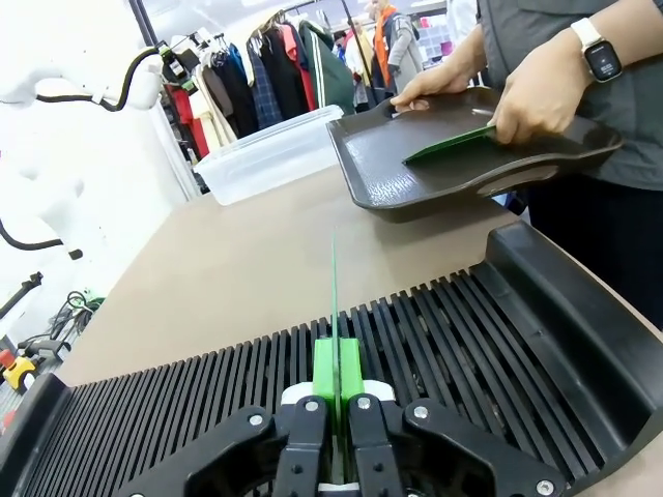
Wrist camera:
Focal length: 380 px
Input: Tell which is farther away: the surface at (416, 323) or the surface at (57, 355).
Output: The surface at (57, 355).
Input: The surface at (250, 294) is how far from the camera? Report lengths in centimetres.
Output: 38.8cm.
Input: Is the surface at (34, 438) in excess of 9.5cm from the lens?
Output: Yes.
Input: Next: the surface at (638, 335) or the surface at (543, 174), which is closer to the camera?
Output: The surface at (638, 335).
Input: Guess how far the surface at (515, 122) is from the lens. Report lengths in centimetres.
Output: 33.0cm.
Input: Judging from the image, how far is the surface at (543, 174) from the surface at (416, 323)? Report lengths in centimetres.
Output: 18.7cm.
